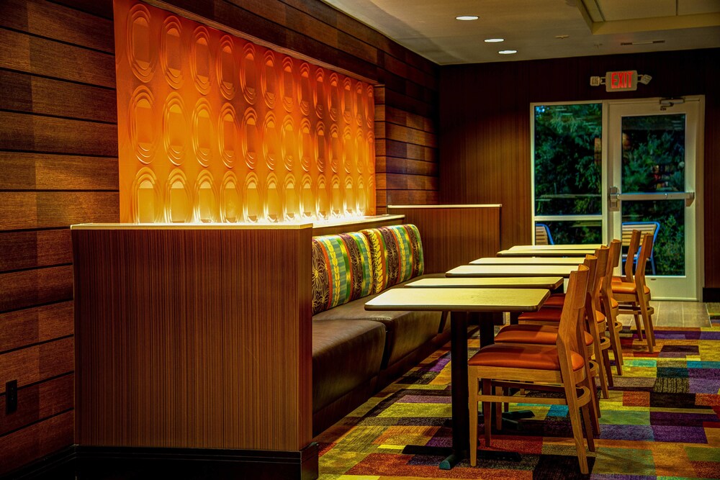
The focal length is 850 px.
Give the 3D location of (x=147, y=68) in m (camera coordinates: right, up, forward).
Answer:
(-1.11, 0.90, 4.45)

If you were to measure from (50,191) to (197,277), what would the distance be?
71 cm

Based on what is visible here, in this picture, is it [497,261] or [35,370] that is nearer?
[35,370]

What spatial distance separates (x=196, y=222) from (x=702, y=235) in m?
6.44

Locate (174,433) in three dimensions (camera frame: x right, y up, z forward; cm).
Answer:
(-81, -85, 372)

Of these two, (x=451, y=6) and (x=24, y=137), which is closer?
(x=24, y=137)

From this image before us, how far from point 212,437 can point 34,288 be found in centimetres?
98

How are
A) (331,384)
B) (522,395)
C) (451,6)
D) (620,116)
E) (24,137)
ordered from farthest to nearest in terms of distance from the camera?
1. (620,116)
2. (451,6)
3. (522,395)
4. (331,384)
5. (24,137)

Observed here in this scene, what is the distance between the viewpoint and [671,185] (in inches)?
373

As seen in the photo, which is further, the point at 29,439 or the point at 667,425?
the point at 667,425

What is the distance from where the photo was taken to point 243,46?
18.2 feet

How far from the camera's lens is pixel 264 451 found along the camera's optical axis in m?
3.64

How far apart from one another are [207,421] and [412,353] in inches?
102

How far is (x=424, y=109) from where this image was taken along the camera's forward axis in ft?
31.1

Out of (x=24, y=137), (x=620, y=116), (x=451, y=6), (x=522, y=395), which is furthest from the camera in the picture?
(x=620, y=116)

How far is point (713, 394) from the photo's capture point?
5070mm

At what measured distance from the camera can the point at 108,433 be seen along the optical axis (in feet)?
12.3

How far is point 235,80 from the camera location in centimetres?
546

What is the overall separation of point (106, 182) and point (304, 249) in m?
1.04

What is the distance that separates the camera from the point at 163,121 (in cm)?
458

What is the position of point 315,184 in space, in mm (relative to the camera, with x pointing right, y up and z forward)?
(-361, 445, 6801)

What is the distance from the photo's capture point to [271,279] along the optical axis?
3.62 meters

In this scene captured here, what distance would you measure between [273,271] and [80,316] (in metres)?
0.90
